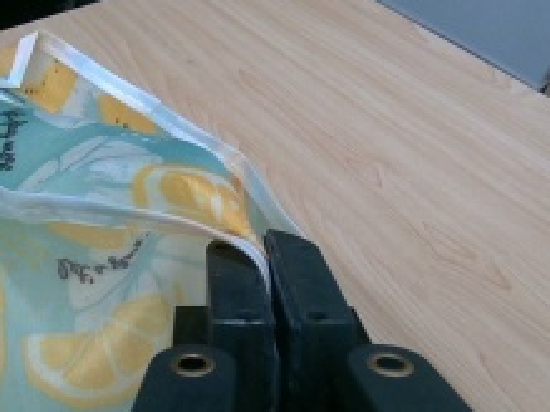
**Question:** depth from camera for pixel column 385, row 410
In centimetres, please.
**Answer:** Around 6.2 cm.

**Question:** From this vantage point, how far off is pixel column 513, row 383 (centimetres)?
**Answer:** Around 28.2 cm.

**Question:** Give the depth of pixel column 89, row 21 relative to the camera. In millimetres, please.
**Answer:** Around 473 mm.

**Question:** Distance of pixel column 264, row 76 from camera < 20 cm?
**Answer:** No.

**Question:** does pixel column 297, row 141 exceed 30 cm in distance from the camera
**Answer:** Yes.

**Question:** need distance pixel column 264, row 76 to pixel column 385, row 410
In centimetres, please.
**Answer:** Around 39.9 cm.

